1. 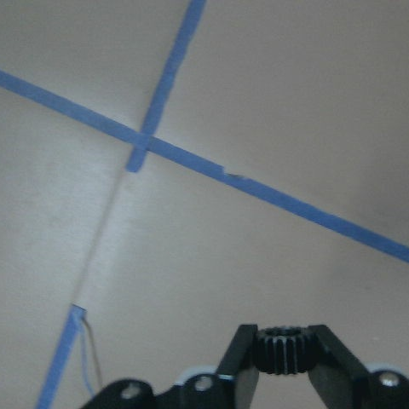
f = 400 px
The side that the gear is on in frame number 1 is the right.
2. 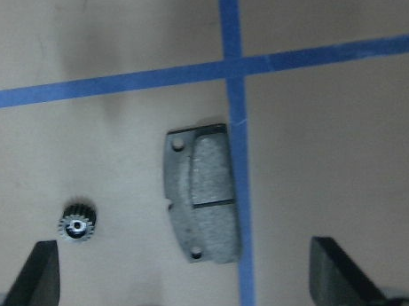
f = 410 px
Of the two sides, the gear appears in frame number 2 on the left.
